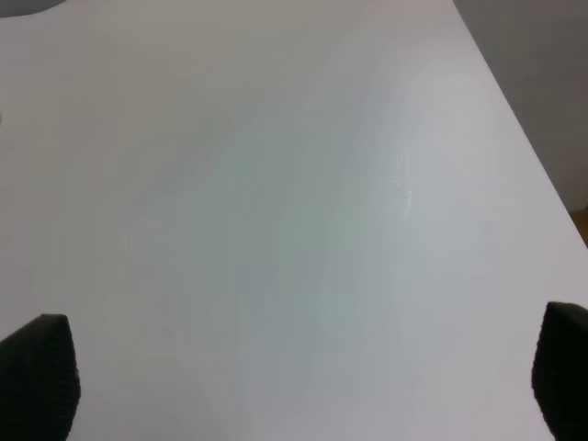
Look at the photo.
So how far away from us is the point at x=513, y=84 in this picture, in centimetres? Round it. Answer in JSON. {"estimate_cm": 87}
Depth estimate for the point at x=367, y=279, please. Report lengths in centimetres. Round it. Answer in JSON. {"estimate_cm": 38}
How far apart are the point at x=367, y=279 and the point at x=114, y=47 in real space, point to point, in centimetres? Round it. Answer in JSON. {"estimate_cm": 35}
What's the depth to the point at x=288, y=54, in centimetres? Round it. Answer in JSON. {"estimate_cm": 54}
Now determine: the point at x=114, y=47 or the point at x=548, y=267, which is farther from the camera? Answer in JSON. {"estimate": "point at x=114, y=47"}
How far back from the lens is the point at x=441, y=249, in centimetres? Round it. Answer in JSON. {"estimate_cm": 39}
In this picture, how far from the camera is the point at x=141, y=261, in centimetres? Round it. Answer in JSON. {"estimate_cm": 39}
